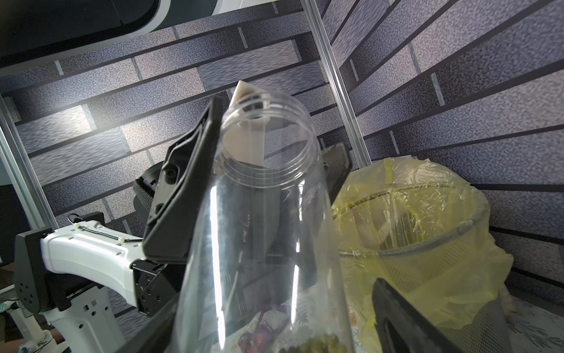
From where the picture was taken, the spot at pixel (379, 191) is about 42.1 cm away.
From the viewpoint of this photo, the spot at pixel (123, 88) is 61.0 cm away.
The range from the camera to the yellow bag at (405, 183) is 39.7 cm.
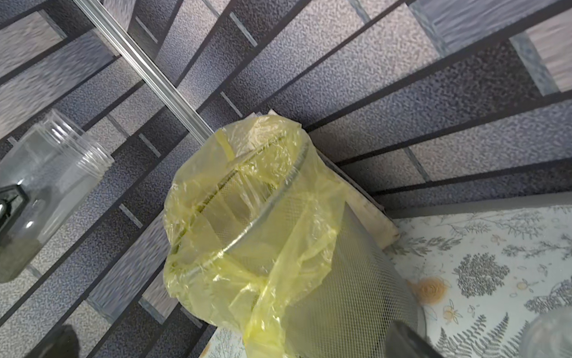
From where the picture was taken, the spot at pixel (251, 26) is about 54.1 cm away.
From the viewpoint of this photo, the spot at pixel (471, 153) is 51.7 cm away.
The range from the camera to the spot at pixel (200, 44) is 62.5 cm.
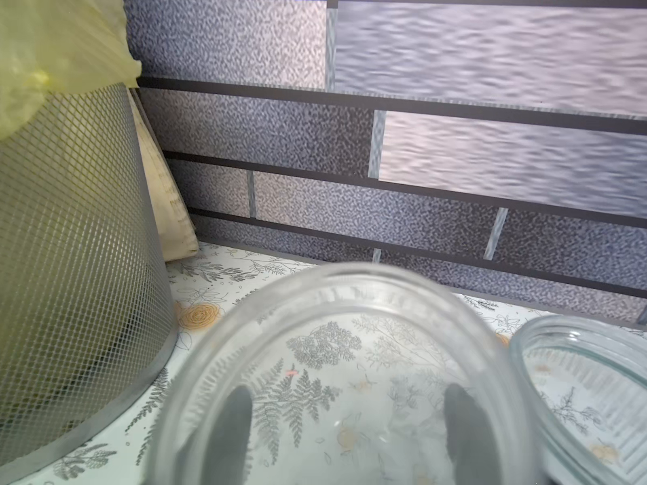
From where the picture was taken, the spot at pixel (72, 219) is about 15.7 cm away.
From the viewpoint of this photo, the spot at pixel (328, 189) is 39.5 cm away.
The range from the camera to the spot at pixel (634, 100) is 25.3 cm.
